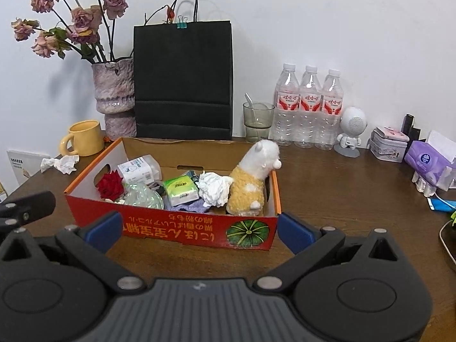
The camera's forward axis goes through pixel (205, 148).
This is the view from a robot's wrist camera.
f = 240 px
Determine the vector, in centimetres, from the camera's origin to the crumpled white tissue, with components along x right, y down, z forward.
-37.1, 2.1, 54.8
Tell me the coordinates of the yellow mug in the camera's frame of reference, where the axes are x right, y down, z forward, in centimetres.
-32.4, -5.1, 59.2
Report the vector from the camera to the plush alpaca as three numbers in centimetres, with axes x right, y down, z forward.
8.2, 4.2, 38.3
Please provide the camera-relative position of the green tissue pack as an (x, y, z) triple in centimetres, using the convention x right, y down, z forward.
-3.3, 5.5, 39.5
